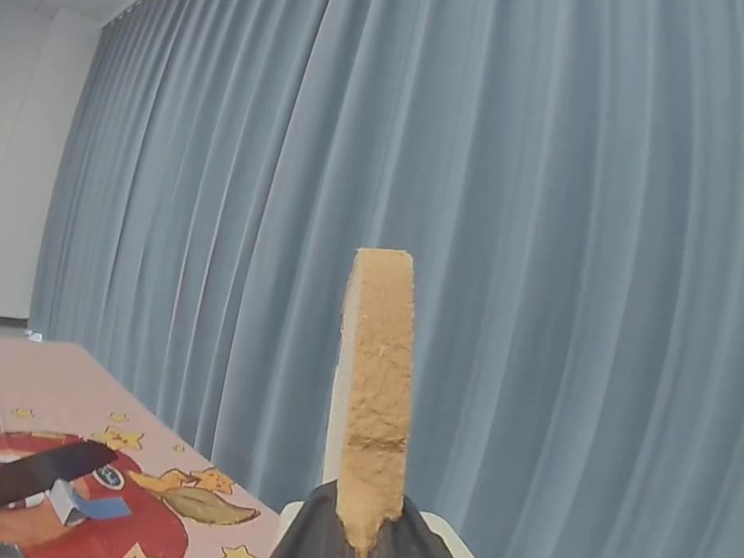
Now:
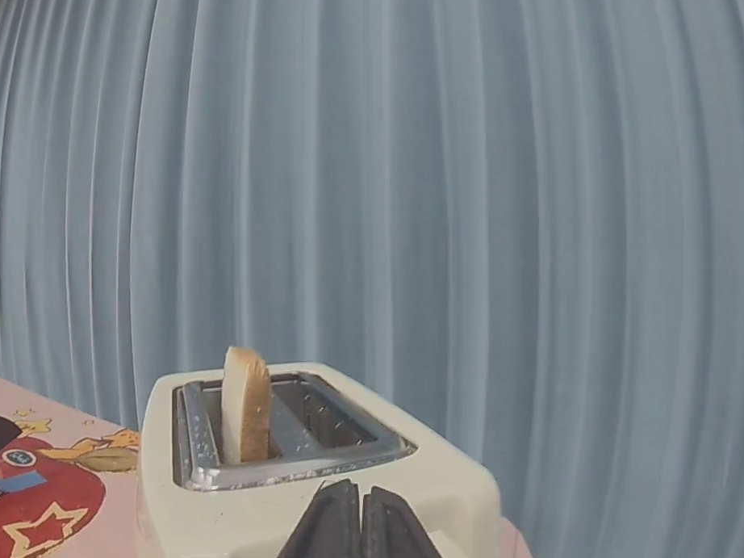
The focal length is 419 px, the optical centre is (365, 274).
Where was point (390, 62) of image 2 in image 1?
[550, 144]
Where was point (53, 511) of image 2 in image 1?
[135, 554]
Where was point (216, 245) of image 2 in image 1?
[335, 283]
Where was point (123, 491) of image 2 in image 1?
[205, 548]
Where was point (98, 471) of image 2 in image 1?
[183, 517]
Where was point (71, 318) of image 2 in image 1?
[177, 309]
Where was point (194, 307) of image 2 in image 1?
[298, 337]
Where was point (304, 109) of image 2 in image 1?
[452, 172]
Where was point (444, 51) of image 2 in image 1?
[608, 143]
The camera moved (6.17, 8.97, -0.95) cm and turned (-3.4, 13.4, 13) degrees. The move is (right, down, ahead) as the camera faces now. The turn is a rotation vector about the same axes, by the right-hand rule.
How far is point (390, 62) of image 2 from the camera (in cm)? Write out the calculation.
Match in image 1: (550, 144)
Lens distortion: too large to triangulate
Depth by eye ≈ 87.7 cm
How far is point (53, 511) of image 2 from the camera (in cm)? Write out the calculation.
Match in image 1: (135, 554)
Lens distortion: too large to triangulate
Depth by eye ≈ 31.4 cm
